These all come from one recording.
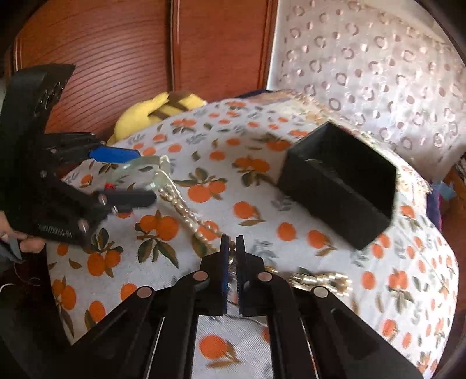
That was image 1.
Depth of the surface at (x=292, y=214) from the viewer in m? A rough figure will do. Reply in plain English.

As far as I can tell, the surface at (x=292, y=214) is 0.18 m from the camera.

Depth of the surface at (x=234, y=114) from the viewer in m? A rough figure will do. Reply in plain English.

The z-distance from the camera to the surface at (x=234, y=114) is 0.33 m.

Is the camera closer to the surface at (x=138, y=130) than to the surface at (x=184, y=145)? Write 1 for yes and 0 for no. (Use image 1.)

0

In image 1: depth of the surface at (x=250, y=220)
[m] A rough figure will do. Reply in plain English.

From the lens, the surface at (x=250, y=220) is about 0.18 m away.

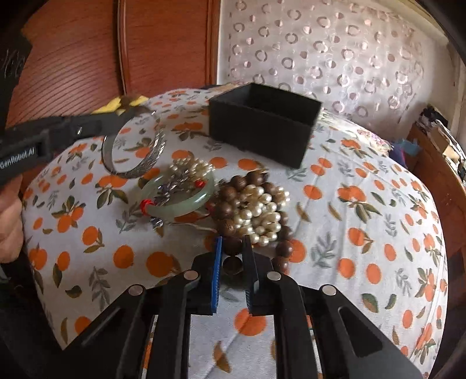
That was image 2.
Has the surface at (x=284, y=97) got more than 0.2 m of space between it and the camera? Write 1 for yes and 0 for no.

1

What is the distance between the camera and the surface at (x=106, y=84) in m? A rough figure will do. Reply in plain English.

The distance from the camera to the surface at (x=106, y=84) comes out to 0.56 m.

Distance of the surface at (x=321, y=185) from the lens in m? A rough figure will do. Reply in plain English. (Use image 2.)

The estimated depth of the surface at (x=321, y=185) from the camera is 0.19 m.

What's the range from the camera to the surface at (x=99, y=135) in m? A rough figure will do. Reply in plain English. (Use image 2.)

The distance from the camera to the surface at (x=99, y=135) comes out to 0.11 m.

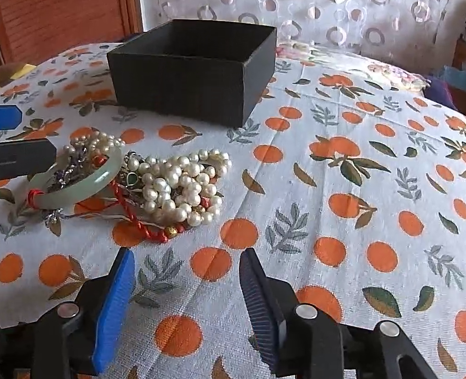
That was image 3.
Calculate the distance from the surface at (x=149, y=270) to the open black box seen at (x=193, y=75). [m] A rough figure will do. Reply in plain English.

Going straight from the surface at (x=149, y=270) to the open black box seen at (x=193, y=75) covers 0.15 m.

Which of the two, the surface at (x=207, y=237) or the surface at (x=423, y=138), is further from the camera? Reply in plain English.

Of the surface at (x=207, y=237) and the surface at (x=423, y=138), the more remote from the camera is the surface at (x=423, y=138).

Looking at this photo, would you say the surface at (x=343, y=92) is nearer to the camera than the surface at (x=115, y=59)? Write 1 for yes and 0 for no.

0

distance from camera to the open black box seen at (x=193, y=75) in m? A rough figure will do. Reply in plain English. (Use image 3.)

The depth of the open black box seen at (x=193, y=75) is 0.21 m.

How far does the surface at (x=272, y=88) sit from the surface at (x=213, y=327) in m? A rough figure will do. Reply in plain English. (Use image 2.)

Going straight from the surface at (x=213, y=327) to the surface at (x=272, y=88) covers 0.32 m.

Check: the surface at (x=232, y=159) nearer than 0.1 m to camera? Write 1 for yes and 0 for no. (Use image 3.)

0

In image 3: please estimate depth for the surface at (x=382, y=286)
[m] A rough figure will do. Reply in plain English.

From where the picture was taken, the surface at (x=382, y=286) is about 0.14 m away.

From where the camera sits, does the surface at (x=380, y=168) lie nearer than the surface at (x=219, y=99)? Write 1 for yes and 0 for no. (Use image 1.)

1

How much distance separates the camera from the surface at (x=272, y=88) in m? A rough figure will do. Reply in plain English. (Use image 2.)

The surface at (x=272, y=88) is at a depth of 0.25 m.

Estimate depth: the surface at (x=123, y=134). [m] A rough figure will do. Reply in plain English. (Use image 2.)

The depth of the surface at (x=123, y=134) is 0.25 m.

